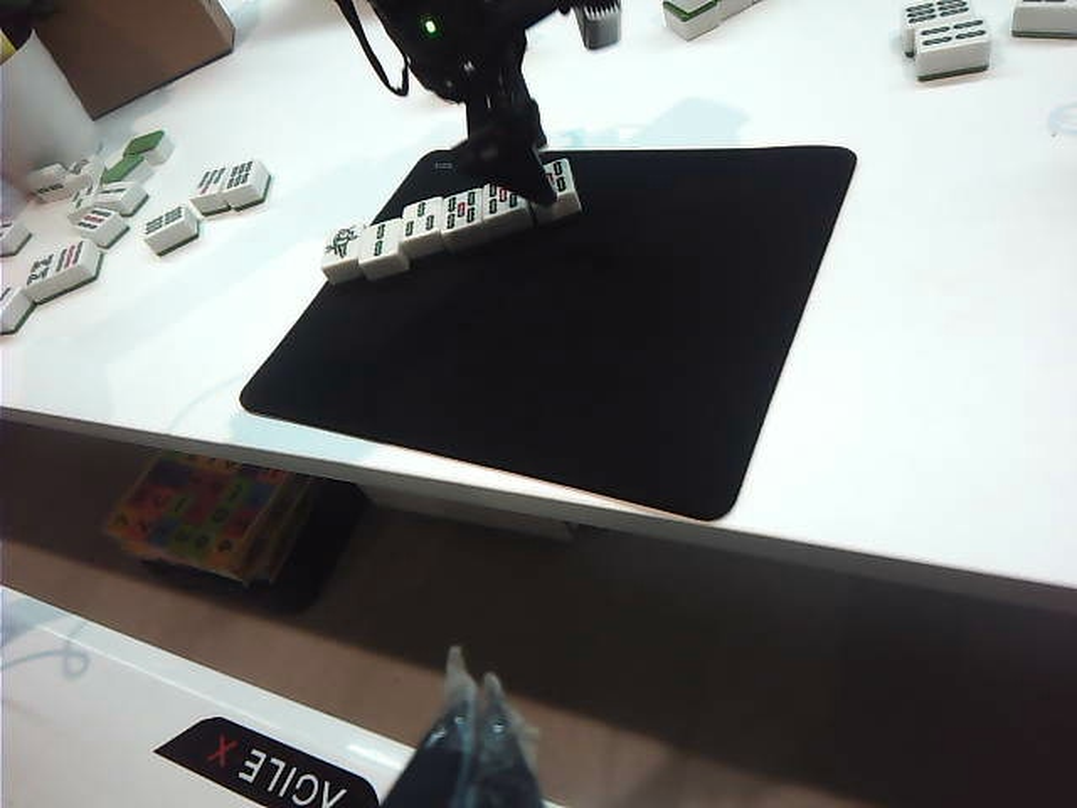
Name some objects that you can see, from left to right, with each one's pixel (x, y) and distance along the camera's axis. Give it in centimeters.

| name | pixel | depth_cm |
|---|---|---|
| brown cardboard box | [113, 53] | 98.1 |
| black mat | [633, 347] | 45.9 |

